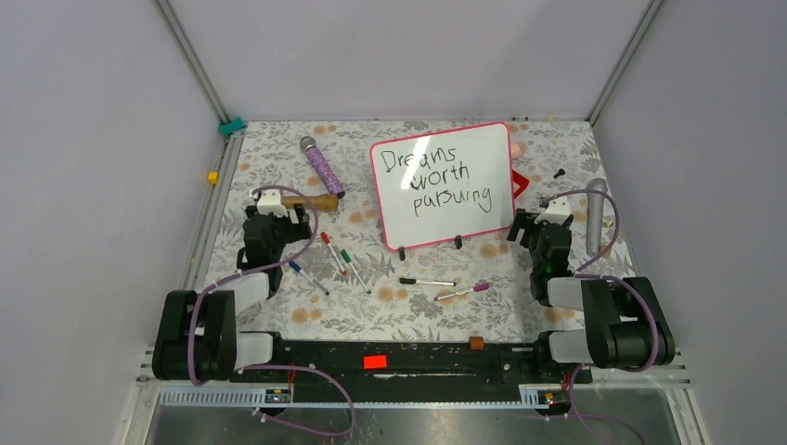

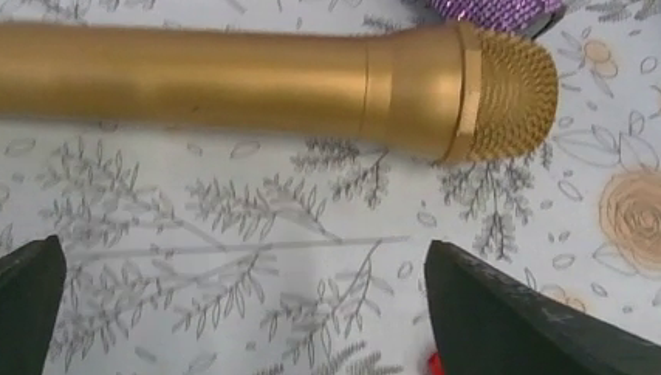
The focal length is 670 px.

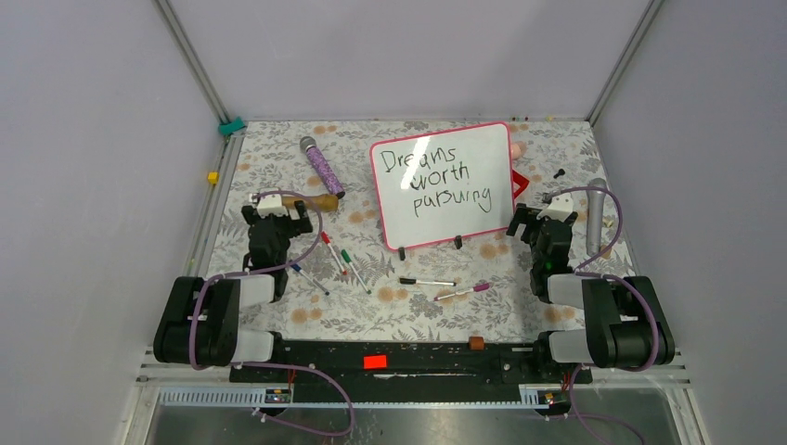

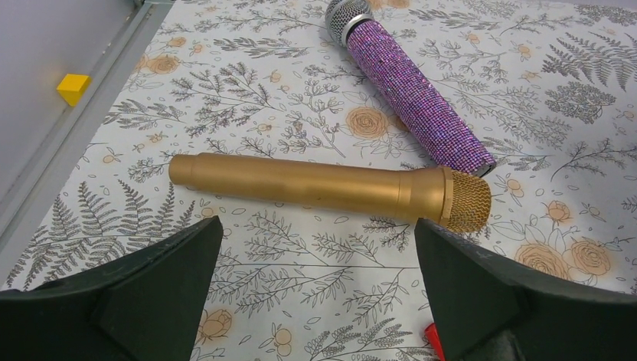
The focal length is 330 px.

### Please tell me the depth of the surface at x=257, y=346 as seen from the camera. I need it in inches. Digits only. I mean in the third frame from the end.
8.5

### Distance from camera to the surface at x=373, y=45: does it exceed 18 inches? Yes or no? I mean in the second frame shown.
no

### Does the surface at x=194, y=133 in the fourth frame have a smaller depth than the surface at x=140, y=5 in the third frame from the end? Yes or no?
no

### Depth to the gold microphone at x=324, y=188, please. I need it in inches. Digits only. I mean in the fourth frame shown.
9.3

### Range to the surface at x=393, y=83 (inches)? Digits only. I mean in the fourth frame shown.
11.5

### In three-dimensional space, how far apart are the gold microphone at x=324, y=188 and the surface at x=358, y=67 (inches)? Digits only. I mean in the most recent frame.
6.8

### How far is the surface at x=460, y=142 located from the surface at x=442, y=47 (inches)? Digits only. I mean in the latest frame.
6.8

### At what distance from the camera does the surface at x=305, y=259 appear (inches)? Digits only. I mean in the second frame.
9.0

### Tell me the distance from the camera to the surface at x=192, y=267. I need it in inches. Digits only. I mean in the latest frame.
4.7

